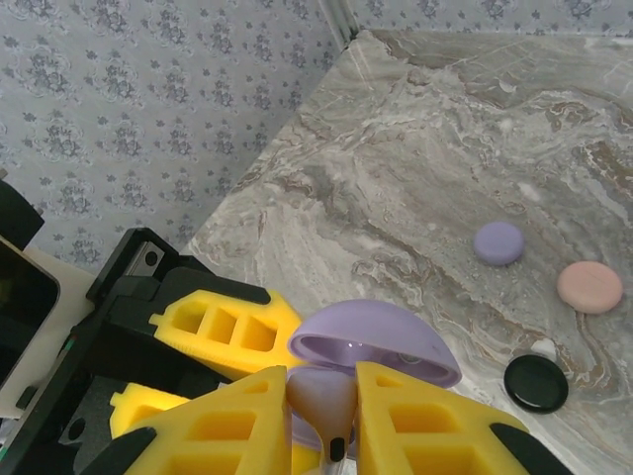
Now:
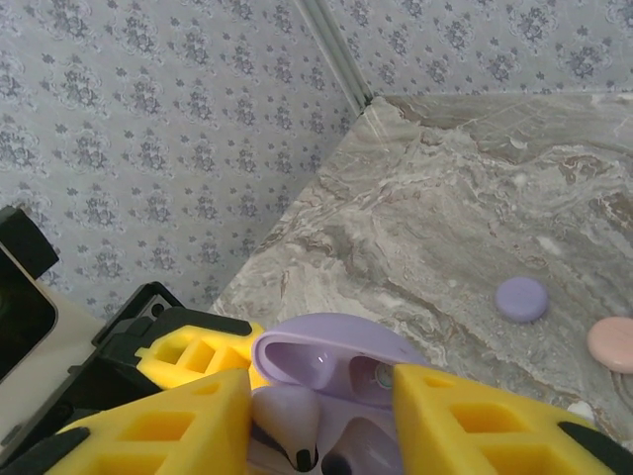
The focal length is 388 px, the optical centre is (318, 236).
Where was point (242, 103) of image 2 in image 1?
[219, 27]
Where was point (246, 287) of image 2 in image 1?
[223, 226]
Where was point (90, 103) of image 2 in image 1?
[43, 13]
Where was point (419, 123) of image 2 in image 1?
[407, 61]
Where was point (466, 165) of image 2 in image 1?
[452, 108]
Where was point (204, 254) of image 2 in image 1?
[178, 192]
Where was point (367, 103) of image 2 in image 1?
[352, 37]
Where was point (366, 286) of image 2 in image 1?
[345, 228]
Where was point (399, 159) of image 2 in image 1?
[383, 99]
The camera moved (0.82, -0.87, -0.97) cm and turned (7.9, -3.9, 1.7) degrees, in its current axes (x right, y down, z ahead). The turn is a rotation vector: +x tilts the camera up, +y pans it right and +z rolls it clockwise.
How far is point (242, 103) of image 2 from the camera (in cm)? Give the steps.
Match in image 1: (219, 27)
Lens distortion: small
Corrected for the turn = (219, 27) rotated by (-7.9, 3.9, -1.7) degrees = (247, 96)
Disparity in y = 96 - 103 = -7 px, too small to triangulate
Depth ≈ 67.9 cm
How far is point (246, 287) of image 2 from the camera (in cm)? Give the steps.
Match in image 1: (223, 226)
Lens distortion: small
Corrected for the turn = (223, 226) rotated by (-7.9, 3.9, -1.7) degrees = (251, 282)
Disparity in x = 251 - 246 = 5 px, too small to triangulate
Depth ≈ 65.3 cm
